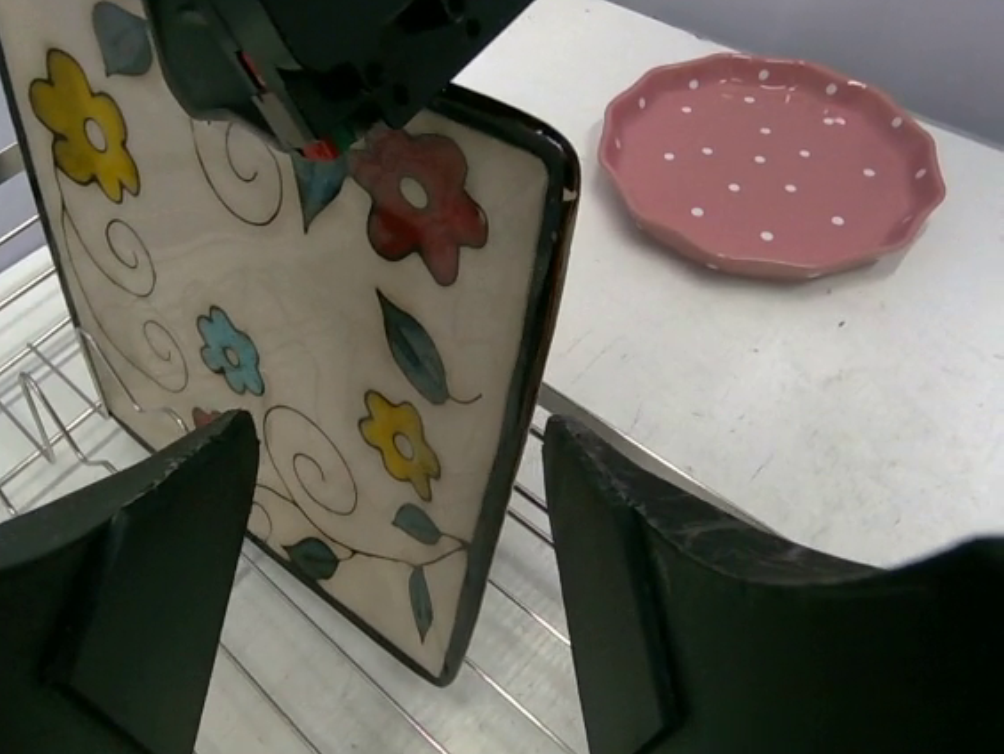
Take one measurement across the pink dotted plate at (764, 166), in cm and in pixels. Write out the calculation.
Physical size ~ 19.4 cm
Edge pixels: (599, 148), (943, 188)
Size in pixels = sqrt((943 - 599)**2 + (188 - 148)**2) = 346 px
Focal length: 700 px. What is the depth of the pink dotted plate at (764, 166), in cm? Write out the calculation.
Distance from the camera = focal length * physical size / size in pixels = 700 * 19.4 / 346 = 39.2 cm
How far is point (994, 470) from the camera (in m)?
0.320
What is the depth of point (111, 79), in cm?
20.3
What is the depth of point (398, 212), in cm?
15.7
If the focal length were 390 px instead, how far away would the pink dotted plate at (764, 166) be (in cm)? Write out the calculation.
Distance from the camera = focal length * physical size / size in pixels = 390 * 19.4 / 346 = 21.9 cm
